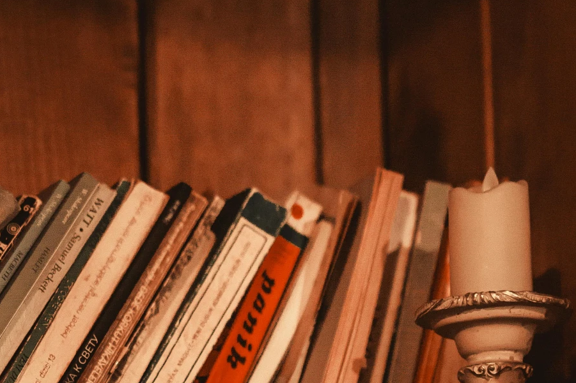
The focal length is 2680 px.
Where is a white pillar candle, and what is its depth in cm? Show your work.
Position in the image: (490, 236)
Opposite edges: (487, 292), (493, 170)
Span in pixels = sqrt((493 - 487)**2 + (292 - 170)**2) = 122 px
True span ~ 7.9 cm
Depth = focal length * true span / span in pixels = 2680 * 7.9 / 122 = 173.5 cm
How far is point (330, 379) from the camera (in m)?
1.830
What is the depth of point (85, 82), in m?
1.985
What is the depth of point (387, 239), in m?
1.880
